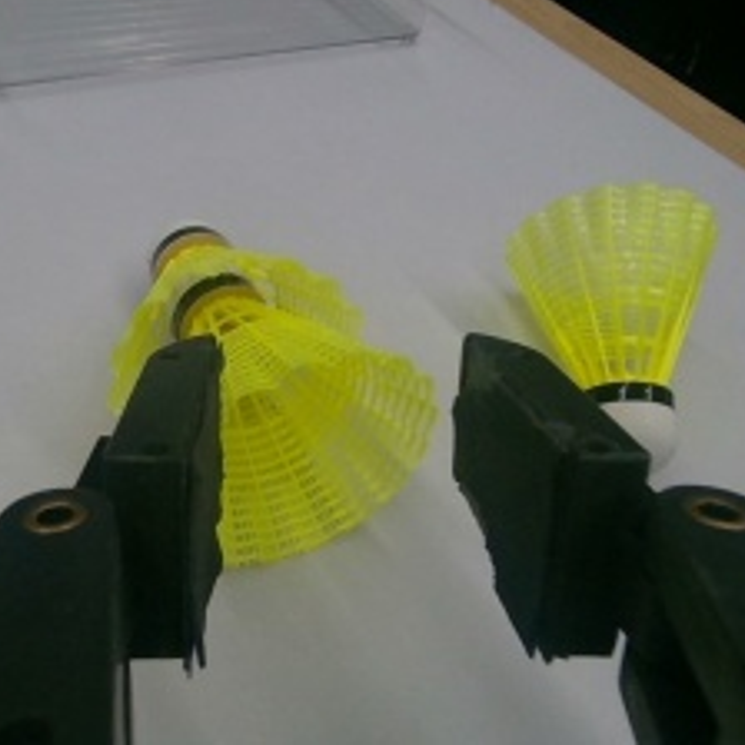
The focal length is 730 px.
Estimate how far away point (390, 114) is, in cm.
33.8
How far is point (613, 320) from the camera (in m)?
0.211
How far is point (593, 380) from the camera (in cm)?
21.2
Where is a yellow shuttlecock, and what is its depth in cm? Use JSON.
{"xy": [324, 400], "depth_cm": 19.1}
